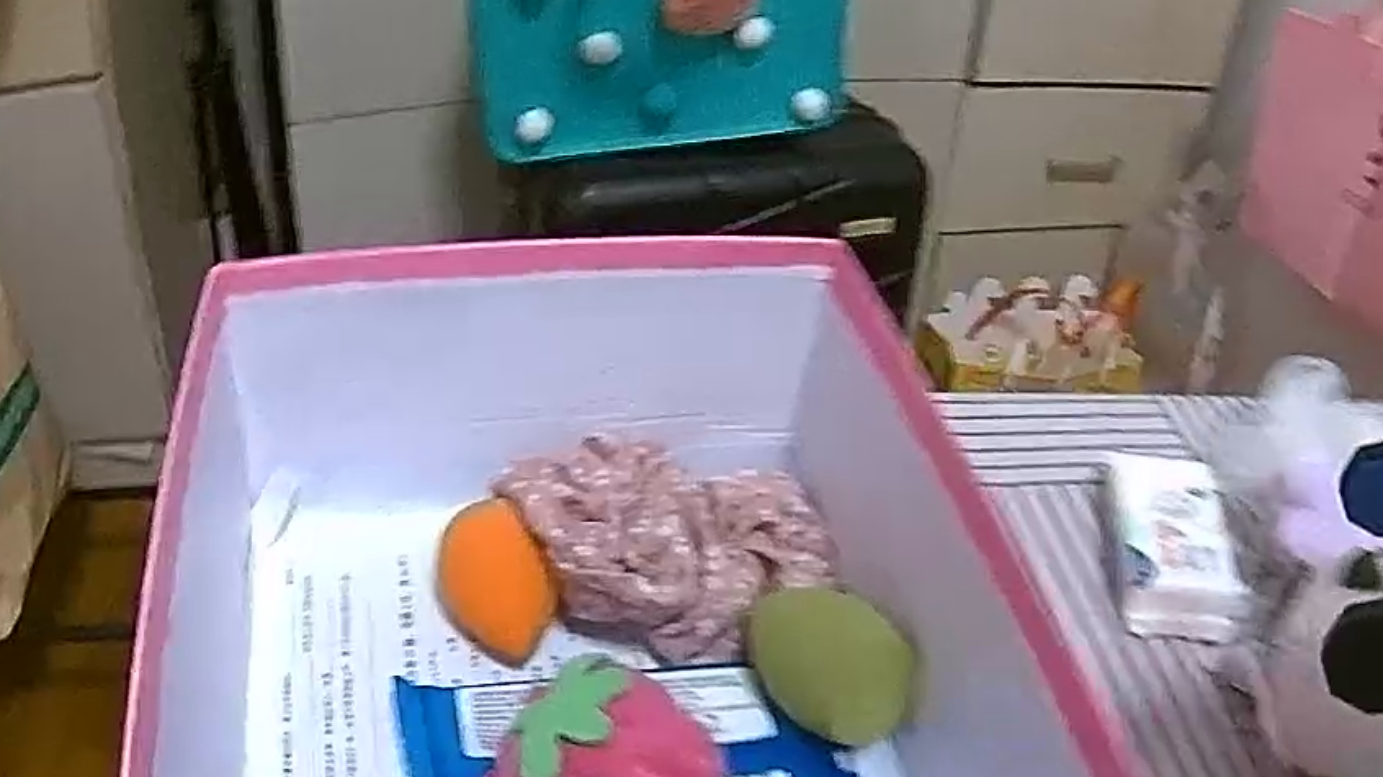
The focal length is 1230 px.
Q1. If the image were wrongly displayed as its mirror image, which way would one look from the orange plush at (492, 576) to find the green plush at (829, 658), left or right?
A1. left

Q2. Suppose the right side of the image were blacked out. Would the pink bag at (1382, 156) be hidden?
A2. yes

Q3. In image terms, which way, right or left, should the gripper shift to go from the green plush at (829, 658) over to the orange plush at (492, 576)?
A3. left

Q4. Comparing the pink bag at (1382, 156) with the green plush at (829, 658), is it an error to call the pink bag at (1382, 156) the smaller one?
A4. yes

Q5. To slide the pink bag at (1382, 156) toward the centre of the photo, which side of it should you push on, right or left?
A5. right

